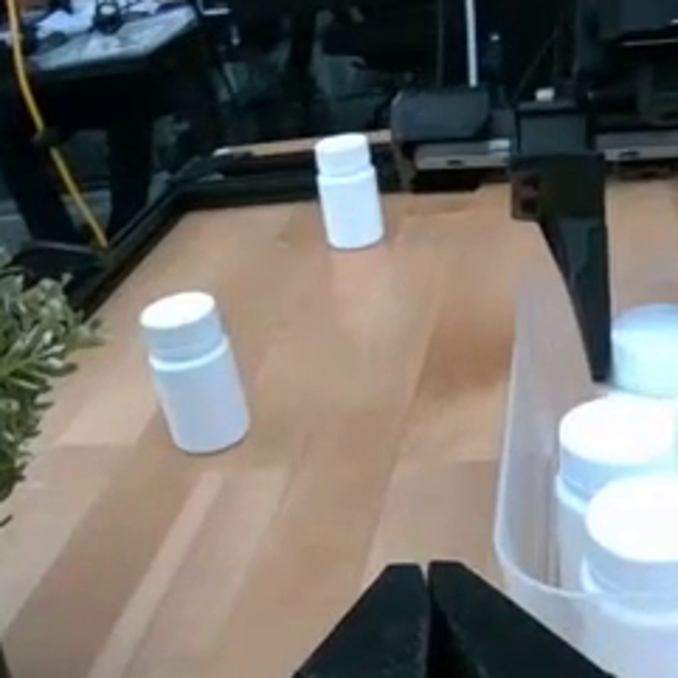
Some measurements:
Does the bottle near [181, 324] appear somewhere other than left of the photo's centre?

no

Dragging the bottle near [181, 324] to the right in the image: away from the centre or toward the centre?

toward the centre

